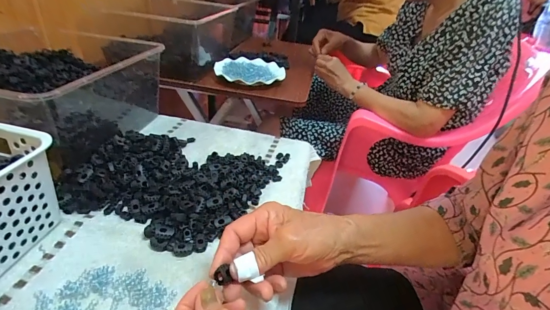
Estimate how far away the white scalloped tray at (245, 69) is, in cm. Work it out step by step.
Edge pixels: (213, 68), (285, 74)
Real span: about 19.5 cm
Span in pixels = sqrt((285 - 213)^2 + (74 - 68)^2) = 72 px
Focal length: about 300 px
Depth = focal length * real span / span in pixels = 300 * 19.5 / 72 = 81.2 cm
